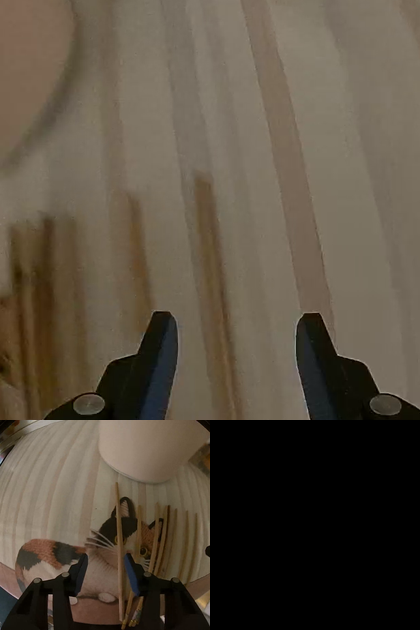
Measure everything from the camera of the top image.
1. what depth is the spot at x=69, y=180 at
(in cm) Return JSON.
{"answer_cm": 22.2}
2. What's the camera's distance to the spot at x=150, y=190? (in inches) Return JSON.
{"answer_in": 8.2}
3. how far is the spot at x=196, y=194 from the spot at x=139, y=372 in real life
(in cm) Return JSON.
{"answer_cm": 12.6}
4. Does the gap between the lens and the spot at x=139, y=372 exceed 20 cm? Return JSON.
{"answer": false}
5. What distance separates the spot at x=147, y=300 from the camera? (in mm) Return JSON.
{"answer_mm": 200}
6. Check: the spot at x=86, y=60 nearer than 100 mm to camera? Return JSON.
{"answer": false}
